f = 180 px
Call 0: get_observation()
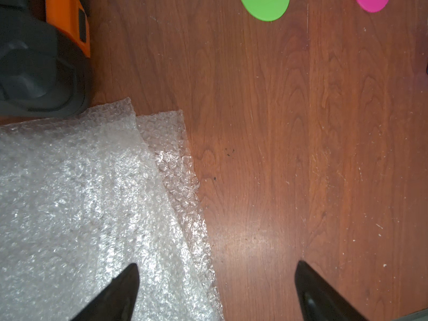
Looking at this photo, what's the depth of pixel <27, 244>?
Maybe 0.173 m.

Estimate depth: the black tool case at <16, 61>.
Approximately 0.119 m.

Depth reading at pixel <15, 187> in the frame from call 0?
Estimated at 0.169 m.

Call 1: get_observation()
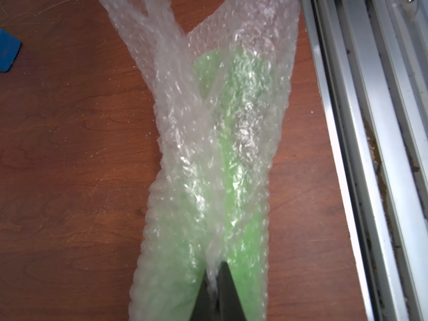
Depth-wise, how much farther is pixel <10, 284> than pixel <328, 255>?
0.047 m behind.

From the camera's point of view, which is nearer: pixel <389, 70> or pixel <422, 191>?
Pixel <422, 191> is nearer the lens.

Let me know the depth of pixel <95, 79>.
0.238 m from the camera.

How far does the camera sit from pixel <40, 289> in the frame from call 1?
It's roughly 0.194 m from the lens.

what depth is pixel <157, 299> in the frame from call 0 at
Roughly 0.210 m from the viewpoint.

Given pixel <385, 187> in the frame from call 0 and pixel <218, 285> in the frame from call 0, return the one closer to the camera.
Pixel <218, 285> in the frame from call 0 is closest.

